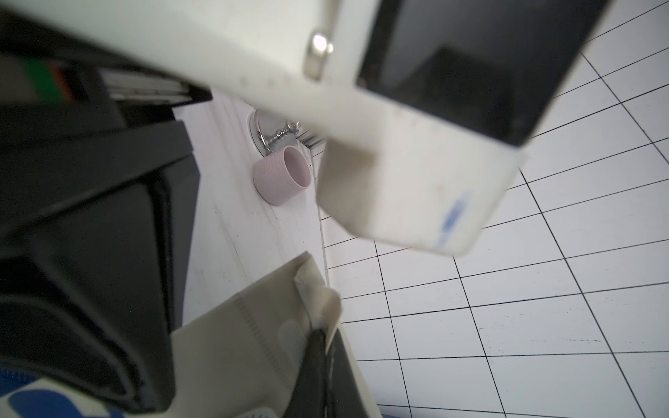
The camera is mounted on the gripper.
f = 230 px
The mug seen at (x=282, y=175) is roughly 12.1 cm across.
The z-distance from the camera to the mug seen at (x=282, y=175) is 46.1 cm.
